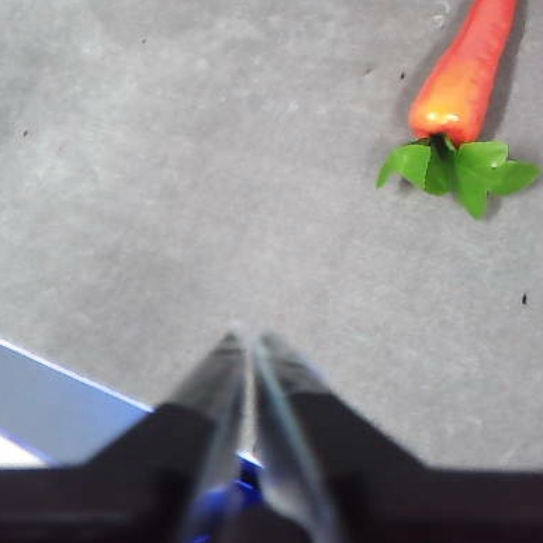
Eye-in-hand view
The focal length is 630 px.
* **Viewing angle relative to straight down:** 27 deg
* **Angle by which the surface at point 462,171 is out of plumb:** 23 deg
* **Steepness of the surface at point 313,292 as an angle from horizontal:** 0 deg
